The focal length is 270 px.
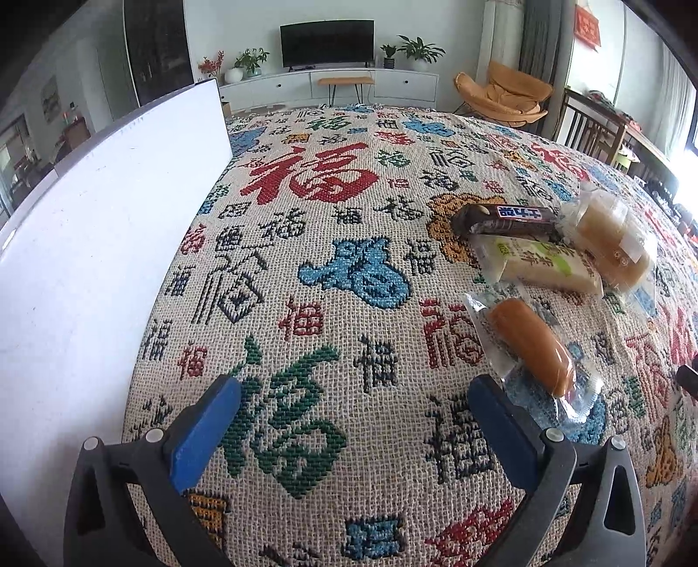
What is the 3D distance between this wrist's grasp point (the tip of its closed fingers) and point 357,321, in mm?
25

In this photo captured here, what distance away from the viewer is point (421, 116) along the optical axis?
0.35m

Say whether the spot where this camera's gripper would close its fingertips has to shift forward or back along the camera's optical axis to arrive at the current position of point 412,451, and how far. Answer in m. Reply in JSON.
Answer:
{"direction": "back", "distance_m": 0.034}

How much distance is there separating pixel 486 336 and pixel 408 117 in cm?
36.5

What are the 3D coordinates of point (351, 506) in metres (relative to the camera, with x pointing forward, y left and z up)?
(0.083, 0.001, -0.081)

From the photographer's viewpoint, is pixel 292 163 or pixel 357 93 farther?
pixel 357 93

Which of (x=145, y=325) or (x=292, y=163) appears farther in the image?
(x=292, y=163)

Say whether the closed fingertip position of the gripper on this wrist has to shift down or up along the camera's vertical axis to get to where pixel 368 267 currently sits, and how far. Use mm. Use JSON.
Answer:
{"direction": "up", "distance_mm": 54}

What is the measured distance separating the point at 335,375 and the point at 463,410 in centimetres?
6.0

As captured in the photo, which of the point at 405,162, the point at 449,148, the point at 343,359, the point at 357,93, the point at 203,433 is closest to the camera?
the point at 203,433

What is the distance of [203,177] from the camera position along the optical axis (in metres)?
0.20

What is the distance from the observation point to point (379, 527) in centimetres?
7.7

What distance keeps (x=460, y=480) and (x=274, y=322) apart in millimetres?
116

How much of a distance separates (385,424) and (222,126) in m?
0.30

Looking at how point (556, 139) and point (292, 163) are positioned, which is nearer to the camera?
point (292, 163)

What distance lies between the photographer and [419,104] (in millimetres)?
2012

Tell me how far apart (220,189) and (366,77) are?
98.18 inches

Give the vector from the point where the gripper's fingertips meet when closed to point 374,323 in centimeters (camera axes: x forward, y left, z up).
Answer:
(0.2, -1.1, 2.3)

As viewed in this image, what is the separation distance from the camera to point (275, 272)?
0.15 m

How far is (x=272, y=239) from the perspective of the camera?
0.17 m

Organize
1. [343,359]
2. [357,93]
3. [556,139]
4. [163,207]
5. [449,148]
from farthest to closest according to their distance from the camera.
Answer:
[357,93]
[556,139]
[449,148]
[163,207]
[343,359]

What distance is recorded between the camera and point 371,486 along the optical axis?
88mm

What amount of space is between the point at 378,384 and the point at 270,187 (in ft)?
0.61

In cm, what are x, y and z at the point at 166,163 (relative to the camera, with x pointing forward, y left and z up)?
(14.0, 13.3, 9.8)

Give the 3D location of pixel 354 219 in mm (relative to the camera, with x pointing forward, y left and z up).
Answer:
(179, -1, 56)

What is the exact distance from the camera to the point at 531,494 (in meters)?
0.04

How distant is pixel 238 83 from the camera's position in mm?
1790
